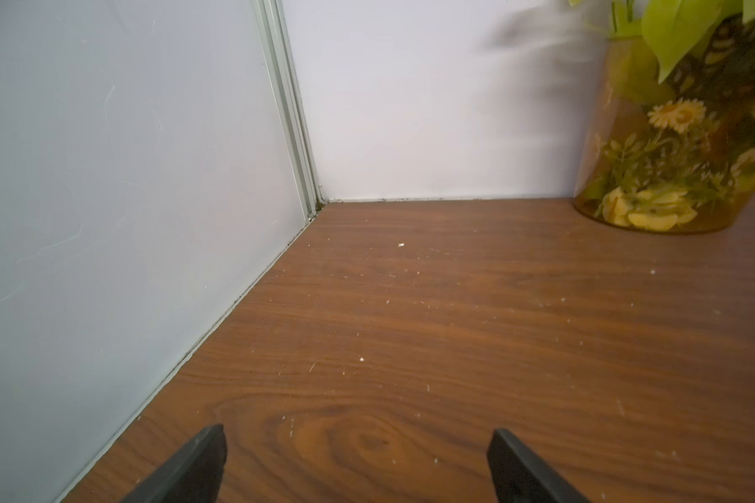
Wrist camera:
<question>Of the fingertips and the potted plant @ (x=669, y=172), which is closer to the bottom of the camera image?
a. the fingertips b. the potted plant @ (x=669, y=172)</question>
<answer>a</answer>
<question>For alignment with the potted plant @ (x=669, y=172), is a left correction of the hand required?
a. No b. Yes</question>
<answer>a</answer>
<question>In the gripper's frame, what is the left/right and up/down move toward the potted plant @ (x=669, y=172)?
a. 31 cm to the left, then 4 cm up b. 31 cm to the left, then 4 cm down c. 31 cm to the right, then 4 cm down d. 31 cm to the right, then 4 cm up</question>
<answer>d</answer>
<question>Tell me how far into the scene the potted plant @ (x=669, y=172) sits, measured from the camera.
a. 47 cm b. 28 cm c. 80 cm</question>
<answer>b</answer>
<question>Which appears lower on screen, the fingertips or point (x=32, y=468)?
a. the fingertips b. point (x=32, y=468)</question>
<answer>b</answer>
